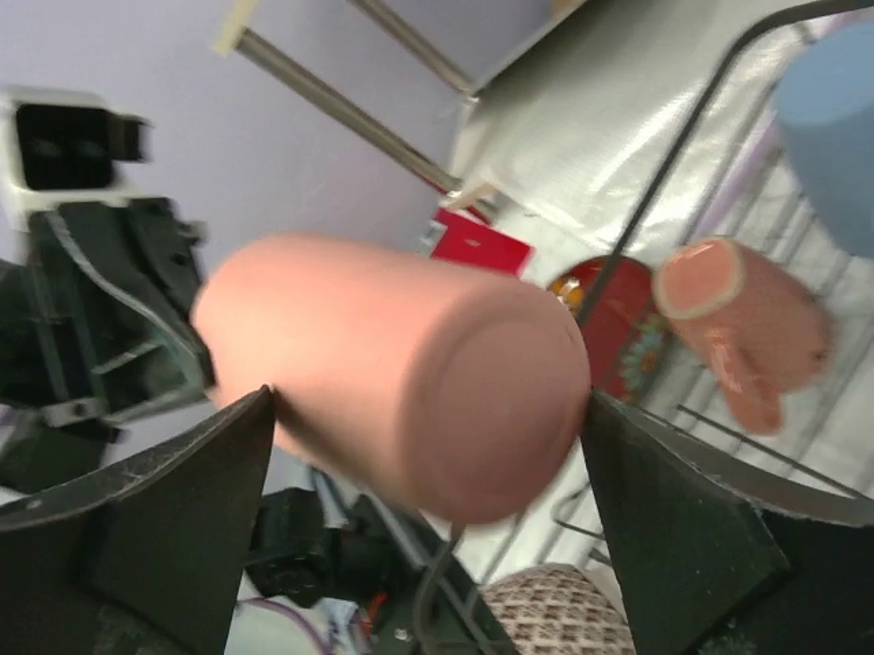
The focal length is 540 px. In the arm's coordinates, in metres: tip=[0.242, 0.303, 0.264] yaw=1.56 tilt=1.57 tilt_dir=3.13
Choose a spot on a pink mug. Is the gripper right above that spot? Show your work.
Pink mug: at (754, 324)
Where the gripper would land: (427, 403)
Error right in the picture: about 0.054 m
Error up in the picture: about 0.084 m
Picture right, in the arm's axes = (cos(yaw), sin(yaw)) = (cos(1.56), sin(1.56)) = (0.011, 1.000)
Picture up, in the arm's axes = (-sin(yaw), cos(yaw)) = (-1.000, 0.011)
Move = error right * picture right + error up * picture up = 0.054 * (0.011, 1.000) + 0.084 * (-1.000, 0.011) = (-0.083, 0.055) m
New position = tip + move = (0.242, 0.303) + (-0.083, 0.055) = (0.159, 0.358) m
Length of the move = sqrt((-0.083)^2 + 0.055^2) = 0.100 m
Lined up (within 0.02 m)? 0.100 >= 0.02, so no
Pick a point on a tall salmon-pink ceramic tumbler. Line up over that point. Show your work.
Tall salmon-pink ceramic tumbler: at (429, 381)
Where the gripper would land: (427, 403)
Error right in the picture: about 0.026 m
Error up in the picture: about -0.017 m, ignoring height (the point only appears above the landing spot because of the viewpoint)
Picture right, in the arm's axes = (cos(yaw), sin(yaw)) = (cos(1.56), sin(1.56)) = (0.011, 1.000)
Picture up, in the arm's axes = (-sin(yaw), cos(yaw)) = (-1.000, 0.011)
Move = error right * picture right + error up * picture up = 0.026 * (0.011, 1.000) + (-0.017) * (-1.000, 0.011) = (0.017, 0.026) m
New position = tip + move = (0.242, 0.303) + (0.017, 0.026) = (0.259, 0.329) m
Length of the move = sqrt(0.017^2 + 0.026^2) = 0.031 m
Already lined up (within 0.02 m)? 0.031 >= 0.02, so no
